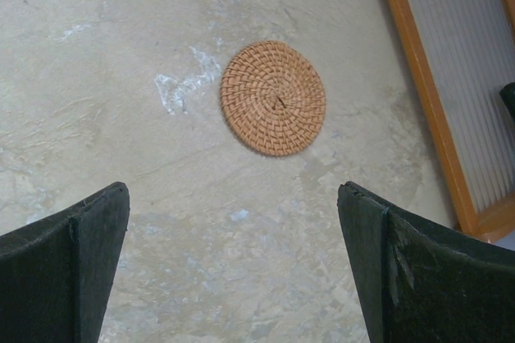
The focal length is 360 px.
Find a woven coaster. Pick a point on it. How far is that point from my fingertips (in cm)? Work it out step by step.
Where the fingertips would meet: pixel (233, 188), depth ~ 15.0 cm
Woven coaster: pixel (272, 91), depth ~ 30.4 cm
Ahead = object depth - fingertip depth = 30.4 - 15.0 = 15.4 cm
Right of the fingertips ~ 3.2 cm
Down from the fingertips ~ -6.7 cm
Total distance = sqrt(ahead**2 + right**2 + down**2) = sqrt(15.4**2 + 3.2**2 + (-6.7)**2) = 17.1 cm
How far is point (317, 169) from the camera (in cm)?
32.1
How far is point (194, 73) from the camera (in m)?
0.287
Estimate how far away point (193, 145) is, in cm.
28.3
